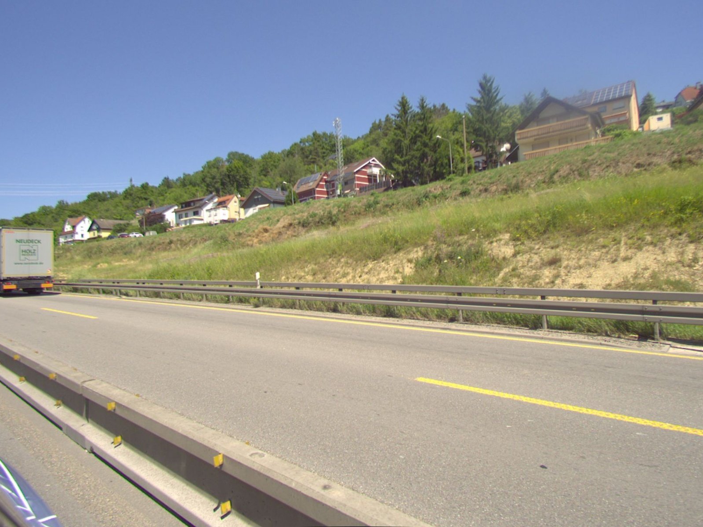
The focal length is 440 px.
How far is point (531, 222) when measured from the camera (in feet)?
52.4

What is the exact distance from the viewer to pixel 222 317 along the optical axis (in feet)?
43.6

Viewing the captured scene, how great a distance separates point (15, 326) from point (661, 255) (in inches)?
716

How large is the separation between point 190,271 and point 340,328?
20335 millimetres

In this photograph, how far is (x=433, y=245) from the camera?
18055 millimetres

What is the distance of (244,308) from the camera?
51.8 feet

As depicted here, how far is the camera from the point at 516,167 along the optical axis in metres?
38.0

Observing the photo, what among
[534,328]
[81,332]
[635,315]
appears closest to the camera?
[635,315]

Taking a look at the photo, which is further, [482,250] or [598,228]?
[482,250]

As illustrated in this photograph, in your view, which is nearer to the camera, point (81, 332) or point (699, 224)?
point (81, 332)

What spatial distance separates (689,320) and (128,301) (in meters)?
21.3

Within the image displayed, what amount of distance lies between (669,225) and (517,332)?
7.81 meters

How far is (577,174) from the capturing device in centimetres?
3221

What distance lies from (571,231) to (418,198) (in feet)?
91.6

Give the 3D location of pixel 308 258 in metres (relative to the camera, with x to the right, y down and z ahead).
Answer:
(-2.18, -0.23, 22.30)

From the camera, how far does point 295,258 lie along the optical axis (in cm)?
2282

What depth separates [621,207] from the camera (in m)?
14.2

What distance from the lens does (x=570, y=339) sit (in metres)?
8.05

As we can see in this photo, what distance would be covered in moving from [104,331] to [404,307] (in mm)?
7636

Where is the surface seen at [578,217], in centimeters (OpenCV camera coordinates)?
(767, -151, 1464)

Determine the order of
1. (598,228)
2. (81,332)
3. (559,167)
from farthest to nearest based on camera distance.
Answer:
(559,167) → (598,228) → (81,332)

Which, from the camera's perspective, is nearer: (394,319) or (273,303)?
(394,319)

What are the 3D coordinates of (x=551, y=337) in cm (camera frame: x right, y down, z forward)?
(379, 136, 823)
